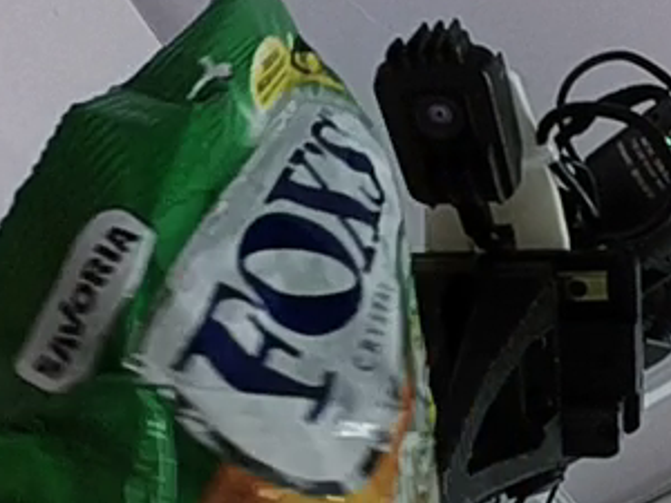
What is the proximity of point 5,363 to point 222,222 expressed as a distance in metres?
0.03

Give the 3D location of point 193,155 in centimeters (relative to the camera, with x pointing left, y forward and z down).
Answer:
(1.6, 8.7, -1.1)

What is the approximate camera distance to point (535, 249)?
0.24 metres

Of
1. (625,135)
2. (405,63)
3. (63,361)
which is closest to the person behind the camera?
(63,361)

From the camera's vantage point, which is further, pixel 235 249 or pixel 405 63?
pixel 405 63

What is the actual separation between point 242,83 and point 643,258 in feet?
0.76

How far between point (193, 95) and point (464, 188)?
0.15 meters

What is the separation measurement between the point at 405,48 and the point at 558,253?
8.3cm

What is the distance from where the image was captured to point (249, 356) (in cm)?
8.0

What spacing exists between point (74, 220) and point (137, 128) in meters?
0.01

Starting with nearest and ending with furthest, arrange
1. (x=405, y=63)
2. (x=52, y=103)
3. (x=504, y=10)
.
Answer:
(x=405, y=63) < (x=52, y=103) < (x=504, y=10)

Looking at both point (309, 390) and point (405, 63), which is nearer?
point (309, 390)

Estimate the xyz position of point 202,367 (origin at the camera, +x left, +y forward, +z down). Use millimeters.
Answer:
(14, 77, 12)

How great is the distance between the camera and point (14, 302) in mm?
87

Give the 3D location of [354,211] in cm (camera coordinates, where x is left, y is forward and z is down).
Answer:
(-0.2, 9.4, -0.5)

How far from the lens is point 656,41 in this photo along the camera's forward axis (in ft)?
2.20

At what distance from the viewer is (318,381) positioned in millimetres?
83

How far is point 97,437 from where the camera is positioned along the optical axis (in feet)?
0.24

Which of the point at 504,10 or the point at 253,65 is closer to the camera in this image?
the point at 253,65

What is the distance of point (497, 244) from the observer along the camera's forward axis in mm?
244

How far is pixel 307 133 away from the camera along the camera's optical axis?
0.316 feet

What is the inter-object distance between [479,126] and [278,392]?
0.15 metres

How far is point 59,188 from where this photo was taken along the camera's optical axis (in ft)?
0.30
